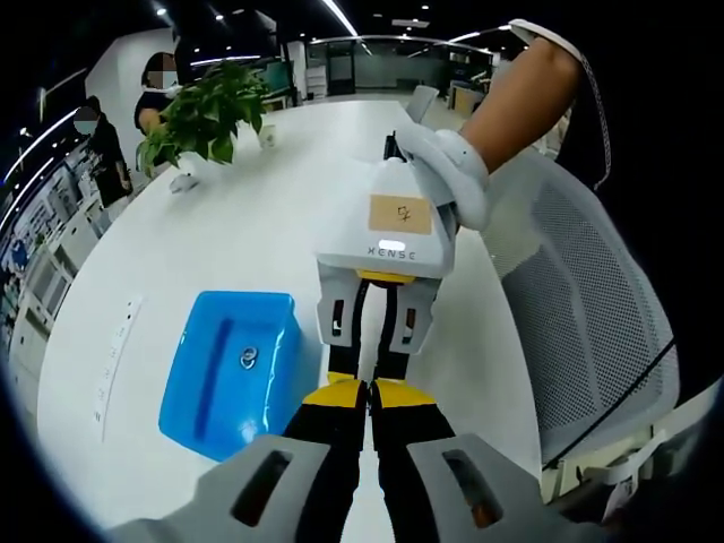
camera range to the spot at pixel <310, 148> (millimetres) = 638
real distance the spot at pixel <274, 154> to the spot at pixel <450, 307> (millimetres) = 669
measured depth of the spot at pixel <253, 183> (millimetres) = 502
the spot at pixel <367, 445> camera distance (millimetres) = 171
